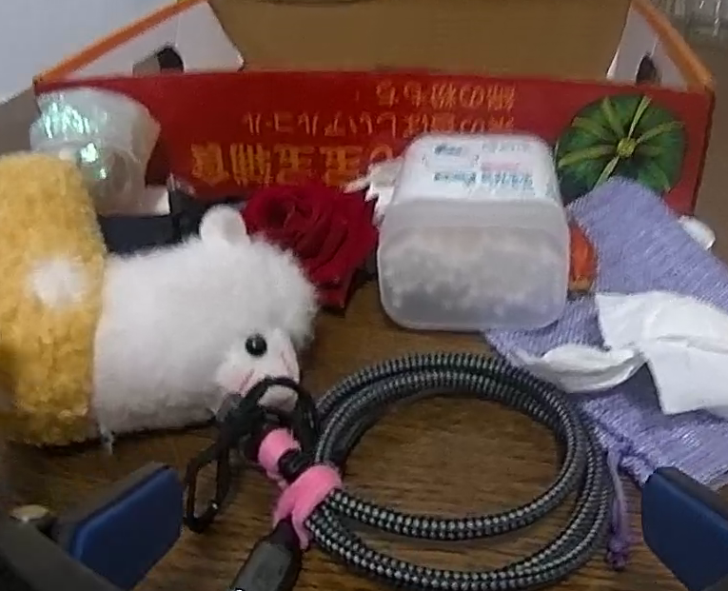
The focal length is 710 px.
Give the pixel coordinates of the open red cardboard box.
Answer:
(374, 111)

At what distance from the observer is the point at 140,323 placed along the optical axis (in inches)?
8.01

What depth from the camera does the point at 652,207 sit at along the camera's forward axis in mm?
274

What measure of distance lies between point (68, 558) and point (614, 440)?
6.46 inches

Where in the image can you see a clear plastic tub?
(470, 234)

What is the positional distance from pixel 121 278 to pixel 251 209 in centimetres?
7.3

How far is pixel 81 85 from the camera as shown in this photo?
12.70 inches

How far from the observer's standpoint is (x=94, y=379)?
201 mm

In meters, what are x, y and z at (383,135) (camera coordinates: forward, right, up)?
(0.311, 0.008, 0.071)

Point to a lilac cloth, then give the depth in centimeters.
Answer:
(722,444), 18.9 centimeters

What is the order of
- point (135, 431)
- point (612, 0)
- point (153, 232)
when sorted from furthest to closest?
point (612, 0) → point (153, 232) → point (135, 431)

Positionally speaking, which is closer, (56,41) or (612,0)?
(612,0)

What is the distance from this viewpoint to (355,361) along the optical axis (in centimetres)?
25.0

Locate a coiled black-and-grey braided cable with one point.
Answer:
(462,472)

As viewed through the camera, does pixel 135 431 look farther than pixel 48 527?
Yes

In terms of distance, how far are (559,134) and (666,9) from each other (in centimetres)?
49.2

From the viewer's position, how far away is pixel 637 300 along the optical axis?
22.0 cm

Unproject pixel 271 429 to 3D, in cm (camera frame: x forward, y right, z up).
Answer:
(19.8, -2.7, -3.8)

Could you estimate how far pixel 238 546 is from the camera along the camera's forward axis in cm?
18.9

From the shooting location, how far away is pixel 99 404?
0.20m
